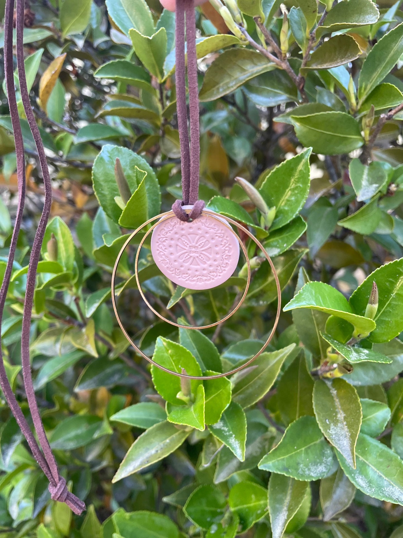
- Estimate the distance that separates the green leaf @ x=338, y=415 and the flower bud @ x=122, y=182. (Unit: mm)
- Straight line: 138 mm.
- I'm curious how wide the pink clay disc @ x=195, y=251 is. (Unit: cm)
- 2.9 cm wide.
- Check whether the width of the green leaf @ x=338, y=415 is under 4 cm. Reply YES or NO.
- YES
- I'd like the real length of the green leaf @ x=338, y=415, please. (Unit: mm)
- Best guess, 39 mm.
